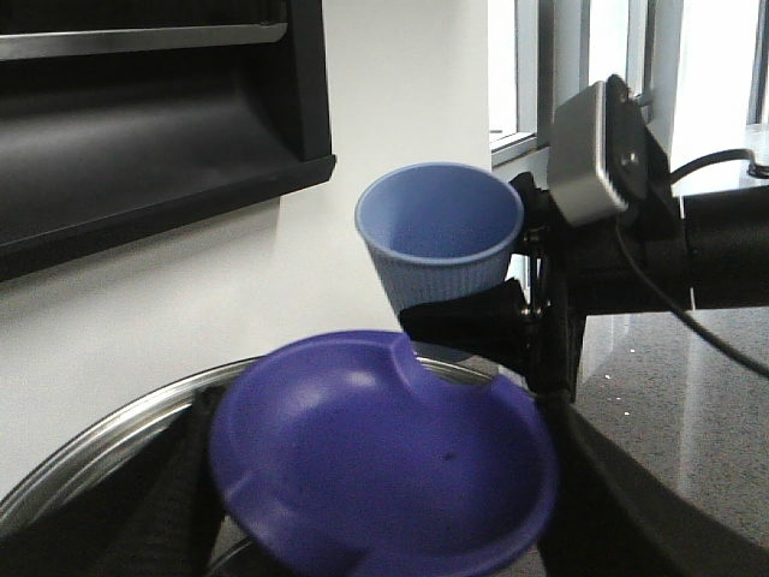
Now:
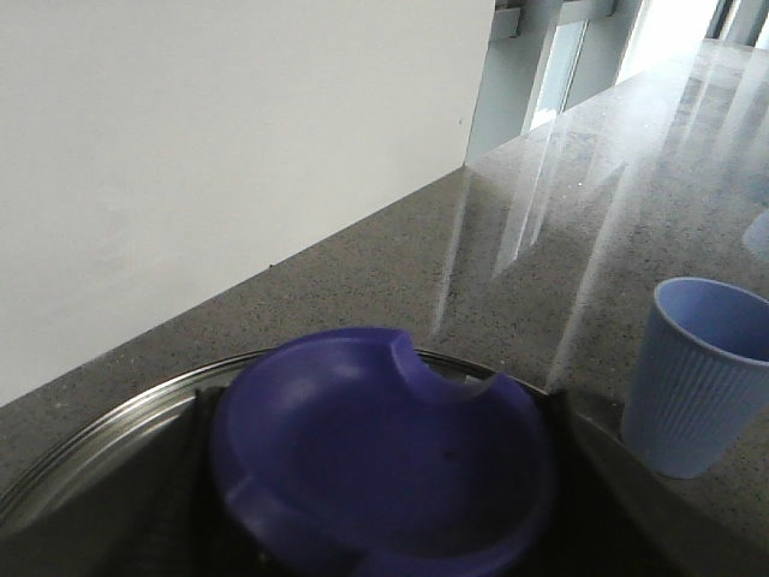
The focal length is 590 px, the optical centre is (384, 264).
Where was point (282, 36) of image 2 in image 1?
[323, 275]
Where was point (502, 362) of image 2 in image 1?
hidden
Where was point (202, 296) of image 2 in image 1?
hidden
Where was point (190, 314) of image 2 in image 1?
hidden
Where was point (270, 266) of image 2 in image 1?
hidden
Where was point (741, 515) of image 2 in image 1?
out of view
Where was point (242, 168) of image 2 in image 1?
hidden
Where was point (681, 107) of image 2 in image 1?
hidden
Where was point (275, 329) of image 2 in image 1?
hidden
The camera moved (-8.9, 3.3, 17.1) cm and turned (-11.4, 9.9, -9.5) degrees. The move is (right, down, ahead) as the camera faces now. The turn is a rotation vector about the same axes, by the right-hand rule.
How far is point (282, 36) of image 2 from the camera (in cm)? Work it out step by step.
Same point in image 1: (323, 275)
Lens distortion: small
Corrected for the turn = (323, 275) rotated by (11.4, -9.9, 9.5) degrees = (224, 135)
Parallax in y = 135 − 36 = 99 px
Pixels from centre = 135 − 264 = -129 px
Depth = (focal length × move down − pixels from centre × move ahead) / parallax = (590 × 3.3 − (-129) × 17.1) / 99 = (1947 − (-2205.9)) / 99 = 4152.9 / 99 = 41.9 cm
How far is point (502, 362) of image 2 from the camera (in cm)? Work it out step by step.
Same point in image 1: hidden, so can't triangulate
Depth by eye ≈ 45.1 cm
